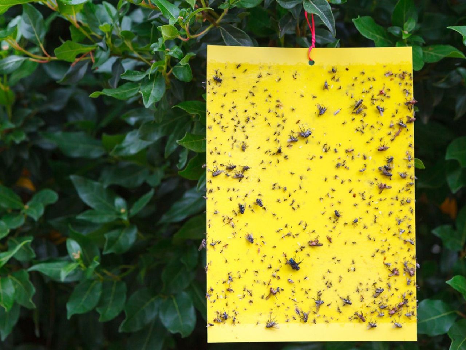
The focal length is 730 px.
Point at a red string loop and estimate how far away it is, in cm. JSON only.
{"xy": [311, 33], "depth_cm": 50.0}
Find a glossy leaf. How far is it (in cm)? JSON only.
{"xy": [178, 314], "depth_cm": 58.2}
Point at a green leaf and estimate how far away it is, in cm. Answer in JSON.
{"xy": [76, 144], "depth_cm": 65.5}
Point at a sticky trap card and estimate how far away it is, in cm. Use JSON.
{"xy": [311, 195], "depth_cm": 47.5}
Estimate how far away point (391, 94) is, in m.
0.478
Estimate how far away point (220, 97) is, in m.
0.470
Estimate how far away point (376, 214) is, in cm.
47.6
